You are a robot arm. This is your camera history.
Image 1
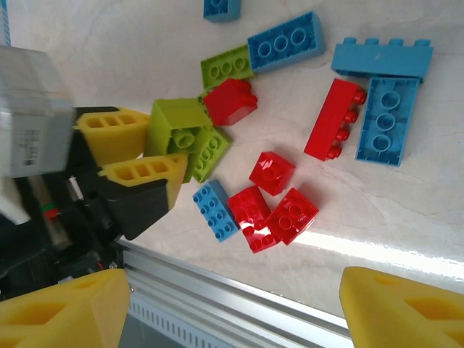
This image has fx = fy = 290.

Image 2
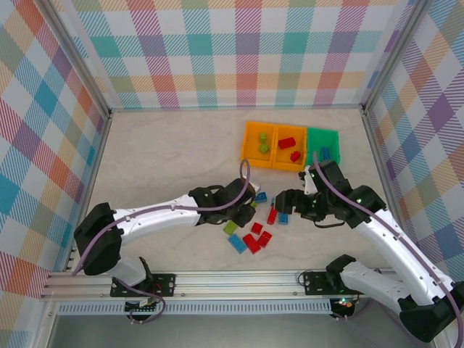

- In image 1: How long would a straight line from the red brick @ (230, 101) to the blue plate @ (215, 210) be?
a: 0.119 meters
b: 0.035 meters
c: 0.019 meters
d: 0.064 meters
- a: 0.119 meters
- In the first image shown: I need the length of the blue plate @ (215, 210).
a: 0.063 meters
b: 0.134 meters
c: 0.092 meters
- a: 0.063 meters
